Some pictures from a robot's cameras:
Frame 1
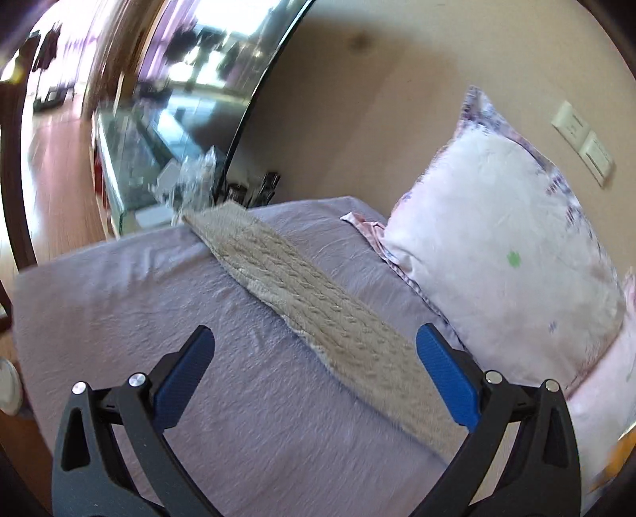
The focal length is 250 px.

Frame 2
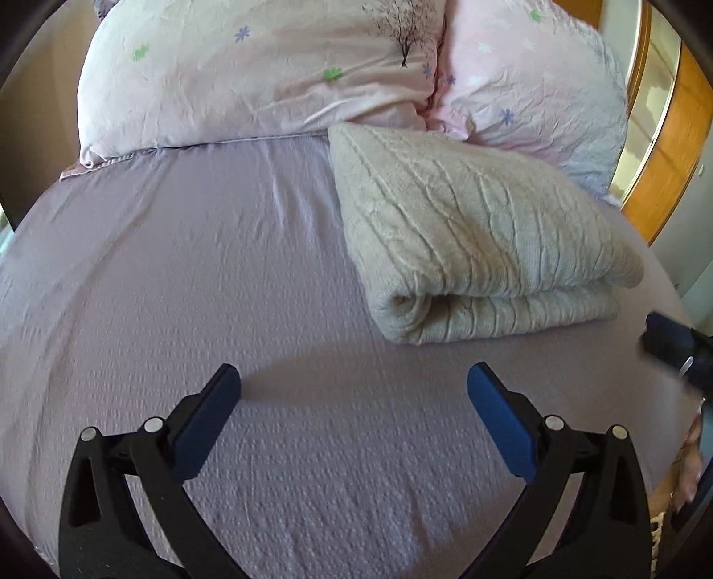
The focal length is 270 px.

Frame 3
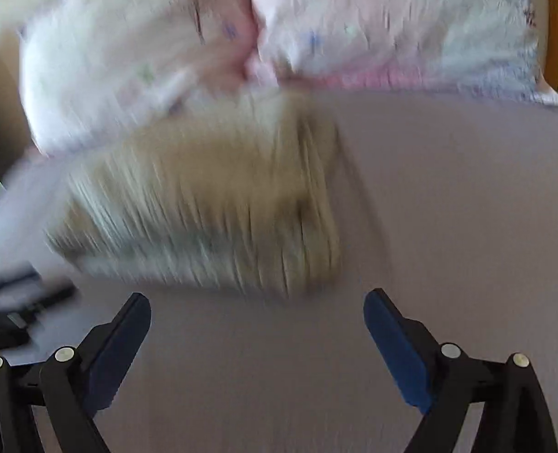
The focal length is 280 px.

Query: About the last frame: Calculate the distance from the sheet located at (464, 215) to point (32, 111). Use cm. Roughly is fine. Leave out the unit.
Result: 70
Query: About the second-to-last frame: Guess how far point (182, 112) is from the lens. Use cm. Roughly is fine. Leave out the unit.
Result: 20
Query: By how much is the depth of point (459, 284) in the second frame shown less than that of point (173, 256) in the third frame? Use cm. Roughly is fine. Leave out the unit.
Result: 7
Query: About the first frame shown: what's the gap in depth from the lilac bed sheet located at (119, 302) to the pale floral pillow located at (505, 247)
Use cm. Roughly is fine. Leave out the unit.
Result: 11
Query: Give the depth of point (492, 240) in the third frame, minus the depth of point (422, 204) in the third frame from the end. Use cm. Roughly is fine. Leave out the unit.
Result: -17
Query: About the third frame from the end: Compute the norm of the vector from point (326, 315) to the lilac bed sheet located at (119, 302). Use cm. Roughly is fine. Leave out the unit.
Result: 17
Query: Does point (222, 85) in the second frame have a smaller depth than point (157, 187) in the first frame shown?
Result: yep
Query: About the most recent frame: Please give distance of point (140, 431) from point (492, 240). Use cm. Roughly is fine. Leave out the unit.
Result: 25
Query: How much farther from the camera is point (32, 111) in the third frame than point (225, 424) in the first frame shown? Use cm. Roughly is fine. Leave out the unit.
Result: 26
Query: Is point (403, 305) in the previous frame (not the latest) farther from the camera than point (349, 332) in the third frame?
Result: nope
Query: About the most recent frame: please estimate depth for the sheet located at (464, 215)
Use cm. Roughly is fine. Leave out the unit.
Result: 17
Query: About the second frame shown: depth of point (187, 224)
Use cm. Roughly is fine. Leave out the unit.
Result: 16
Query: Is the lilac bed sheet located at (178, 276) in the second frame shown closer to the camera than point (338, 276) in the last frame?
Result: yep
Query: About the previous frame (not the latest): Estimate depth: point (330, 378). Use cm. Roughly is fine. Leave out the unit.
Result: 11
